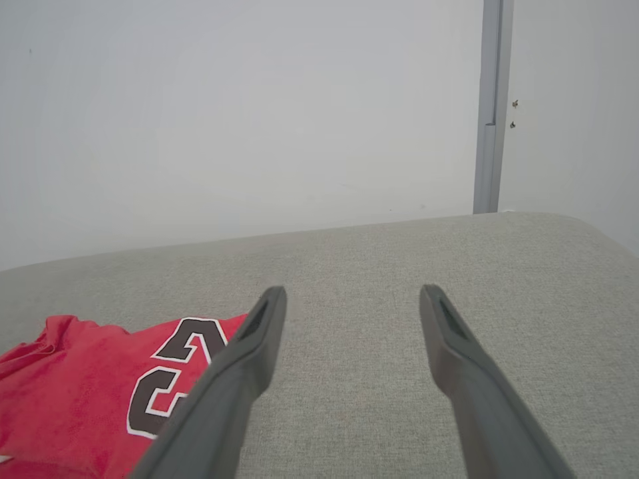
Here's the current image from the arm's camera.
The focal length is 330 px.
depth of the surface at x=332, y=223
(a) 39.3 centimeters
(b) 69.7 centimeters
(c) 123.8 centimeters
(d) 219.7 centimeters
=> b
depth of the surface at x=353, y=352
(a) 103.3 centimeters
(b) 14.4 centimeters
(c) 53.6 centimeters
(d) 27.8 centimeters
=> d
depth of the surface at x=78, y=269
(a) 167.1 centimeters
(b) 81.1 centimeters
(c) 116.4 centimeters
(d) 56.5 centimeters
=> d
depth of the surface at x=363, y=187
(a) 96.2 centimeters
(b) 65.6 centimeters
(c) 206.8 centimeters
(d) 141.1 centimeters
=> b
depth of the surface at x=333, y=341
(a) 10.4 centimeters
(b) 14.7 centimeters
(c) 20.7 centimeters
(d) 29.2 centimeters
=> d
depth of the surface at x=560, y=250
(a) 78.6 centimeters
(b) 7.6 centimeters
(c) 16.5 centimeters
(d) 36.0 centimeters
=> d
